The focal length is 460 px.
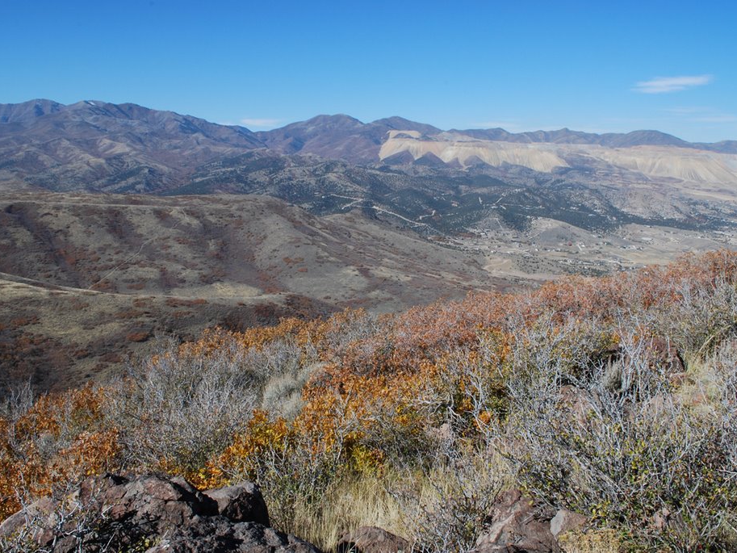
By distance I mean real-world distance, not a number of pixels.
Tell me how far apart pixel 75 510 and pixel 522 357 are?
5.31 meters

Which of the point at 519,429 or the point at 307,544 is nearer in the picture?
the point at 307,544

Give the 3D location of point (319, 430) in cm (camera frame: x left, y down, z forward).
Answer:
(55, 172, 510)

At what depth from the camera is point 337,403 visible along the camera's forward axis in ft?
19.5

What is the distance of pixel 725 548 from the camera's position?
2.51 m

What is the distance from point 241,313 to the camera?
31.7 m

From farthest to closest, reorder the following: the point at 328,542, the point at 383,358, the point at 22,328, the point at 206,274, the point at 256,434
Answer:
the point at 206,274 → the point at 22,328 → the point at 383,358 → the point at 256,434 → the point at 328,542

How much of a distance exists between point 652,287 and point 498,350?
578 cm

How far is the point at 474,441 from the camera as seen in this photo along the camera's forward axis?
5.10m

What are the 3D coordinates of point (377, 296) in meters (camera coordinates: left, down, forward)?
(-0.88, 2.00, 44.93)

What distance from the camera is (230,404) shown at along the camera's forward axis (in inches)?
240

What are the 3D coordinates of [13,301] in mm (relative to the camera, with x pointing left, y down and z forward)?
(22002, 1559, 28493)

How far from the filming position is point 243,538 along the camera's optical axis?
2.64m

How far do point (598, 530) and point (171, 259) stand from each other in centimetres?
5694

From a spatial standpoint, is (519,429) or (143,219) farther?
(143,219)

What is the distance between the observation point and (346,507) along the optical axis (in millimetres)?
3876

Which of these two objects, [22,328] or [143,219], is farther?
[143,219]

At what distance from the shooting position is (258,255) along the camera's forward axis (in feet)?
192

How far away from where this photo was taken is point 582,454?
303cm

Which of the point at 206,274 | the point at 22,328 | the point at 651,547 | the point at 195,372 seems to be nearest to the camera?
the point at 651,547

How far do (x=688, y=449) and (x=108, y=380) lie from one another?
23671mm

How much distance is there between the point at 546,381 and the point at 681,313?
490cm

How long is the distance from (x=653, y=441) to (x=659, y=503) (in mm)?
381
